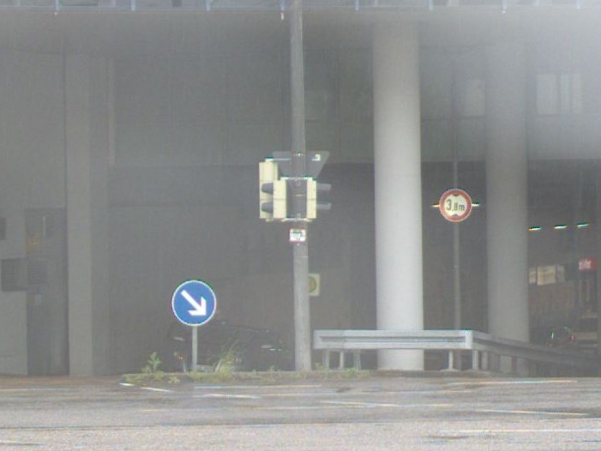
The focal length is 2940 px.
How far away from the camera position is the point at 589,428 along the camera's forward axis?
2326 centimetres

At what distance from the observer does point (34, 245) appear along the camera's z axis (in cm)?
5729

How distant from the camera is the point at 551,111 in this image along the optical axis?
5771 cm

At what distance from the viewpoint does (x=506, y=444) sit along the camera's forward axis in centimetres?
2119

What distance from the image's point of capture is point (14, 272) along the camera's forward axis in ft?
185

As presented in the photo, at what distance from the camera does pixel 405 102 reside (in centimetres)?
5018

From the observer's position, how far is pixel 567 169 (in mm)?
68012

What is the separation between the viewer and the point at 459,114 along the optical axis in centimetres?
5871
